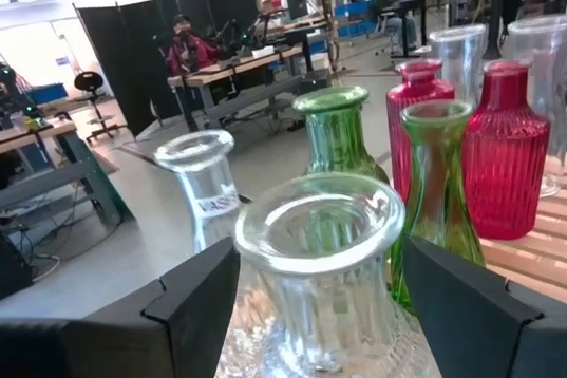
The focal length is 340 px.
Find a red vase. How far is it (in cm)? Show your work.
Location: (505, 148)
Edge pixels: (490, 237), (519, 62)
Size in pixels = sqrt((519 - 490)^2 + (237 - 62)^2) = 177 px
Actual size ≈ 12.8 cm
Distance from the camera = focal length * actual size / size in pixels = 340 * 12.8 / 177 = 24.6 cm
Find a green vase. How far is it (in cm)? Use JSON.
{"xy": [436, 117], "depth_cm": 17.5}
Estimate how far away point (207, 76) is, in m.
3.135
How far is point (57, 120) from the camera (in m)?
2.451
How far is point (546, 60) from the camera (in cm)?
25.9
